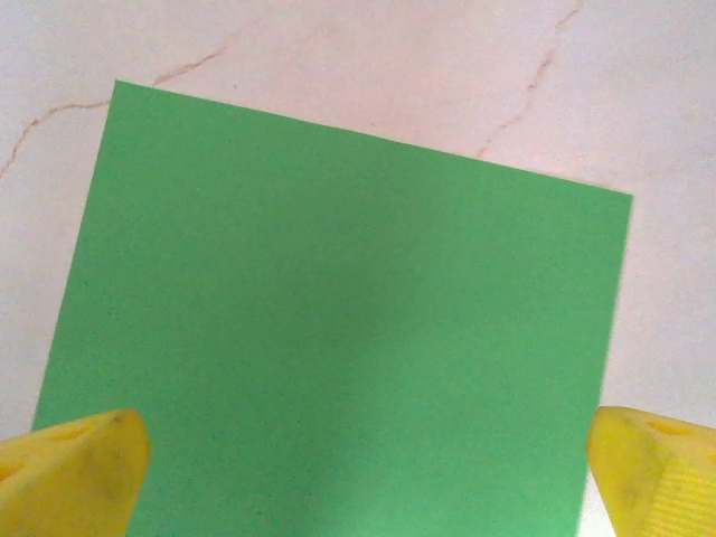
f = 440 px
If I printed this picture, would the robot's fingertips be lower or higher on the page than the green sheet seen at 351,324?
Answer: In the picture, the robot's fingertips appear lower than the green sheet seen at 351,324.
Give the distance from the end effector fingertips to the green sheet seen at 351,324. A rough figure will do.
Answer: The green sheet seen at 351,324 is 7 centimetres away.
